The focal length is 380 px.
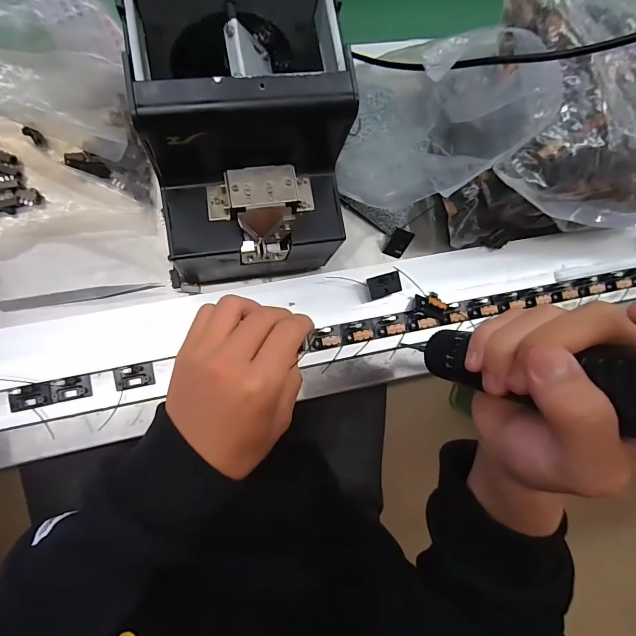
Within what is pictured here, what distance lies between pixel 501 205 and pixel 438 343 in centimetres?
17.1

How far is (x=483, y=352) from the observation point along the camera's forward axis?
20.3 centimetres

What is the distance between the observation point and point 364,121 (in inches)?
14.86

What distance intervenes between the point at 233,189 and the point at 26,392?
0.215 metres

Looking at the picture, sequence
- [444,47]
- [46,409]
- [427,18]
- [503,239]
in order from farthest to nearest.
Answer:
[427,18] → [503,239] → [46,409] → [444,47]

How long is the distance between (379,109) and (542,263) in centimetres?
21.7

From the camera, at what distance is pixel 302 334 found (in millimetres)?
244

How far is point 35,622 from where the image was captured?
0.198 m

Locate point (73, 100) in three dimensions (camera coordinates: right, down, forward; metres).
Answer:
(-0.165, -0.146, 0.248)

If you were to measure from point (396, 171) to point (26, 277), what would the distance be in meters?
0.339

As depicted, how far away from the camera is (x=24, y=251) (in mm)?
308

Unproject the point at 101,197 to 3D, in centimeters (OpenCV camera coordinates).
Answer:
(-19.6, -10.8, 33.2)

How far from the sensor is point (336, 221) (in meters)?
0.282

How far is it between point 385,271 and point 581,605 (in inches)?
88.26

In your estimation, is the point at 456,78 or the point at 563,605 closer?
the point at 563,605

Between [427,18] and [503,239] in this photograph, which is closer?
[503,239]

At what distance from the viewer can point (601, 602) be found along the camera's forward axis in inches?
66.16

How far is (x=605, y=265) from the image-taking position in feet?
1.246

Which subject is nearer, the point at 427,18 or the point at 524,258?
the point at 524,258

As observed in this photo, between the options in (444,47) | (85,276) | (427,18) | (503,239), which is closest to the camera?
(444,47)

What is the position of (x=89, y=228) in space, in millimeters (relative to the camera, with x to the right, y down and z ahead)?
(-202, -79, 323)

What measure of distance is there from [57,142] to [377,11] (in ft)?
1.306

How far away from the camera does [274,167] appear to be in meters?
0.254
